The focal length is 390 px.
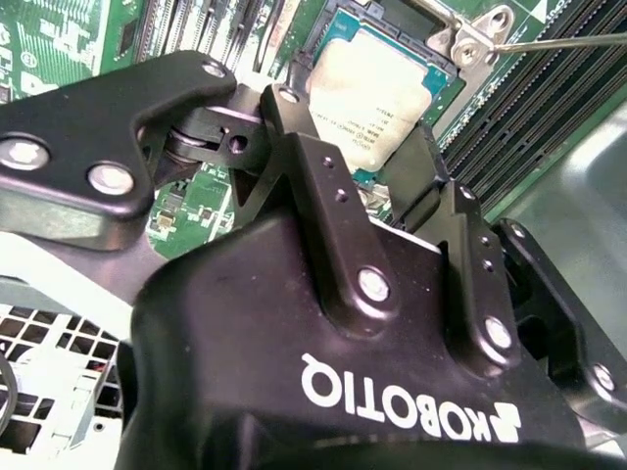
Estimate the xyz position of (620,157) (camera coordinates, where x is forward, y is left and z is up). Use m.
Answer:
(0.146, -0.117, 0.029)

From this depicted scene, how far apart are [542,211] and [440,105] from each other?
6.7cm

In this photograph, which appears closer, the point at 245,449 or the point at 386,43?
the point at 245,449

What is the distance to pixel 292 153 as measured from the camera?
8.3 cm

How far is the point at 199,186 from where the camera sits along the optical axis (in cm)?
17.3

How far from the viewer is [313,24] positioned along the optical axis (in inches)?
5.01

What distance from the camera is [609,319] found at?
12.7 cm

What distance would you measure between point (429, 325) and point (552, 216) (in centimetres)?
12.2

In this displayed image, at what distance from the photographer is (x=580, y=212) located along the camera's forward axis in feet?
0.497

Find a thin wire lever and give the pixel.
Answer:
[557, 41]

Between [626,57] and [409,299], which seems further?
[626,57]

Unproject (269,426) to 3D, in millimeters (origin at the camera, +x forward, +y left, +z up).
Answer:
(46, 5, -23)

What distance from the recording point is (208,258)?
60 mm

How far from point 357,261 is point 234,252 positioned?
2.0 cm

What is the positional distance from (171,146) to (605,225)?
0.493 ft

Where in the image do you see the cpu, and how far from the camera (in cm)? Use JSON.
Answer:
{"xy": [377, 89], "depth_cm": 13.6}

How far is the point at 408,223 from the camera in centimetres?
12.4

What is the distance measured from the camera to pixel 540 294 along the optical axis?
0.099 m

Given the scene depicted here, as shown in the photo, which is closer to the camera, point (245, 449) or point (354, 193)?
point (245, 449)
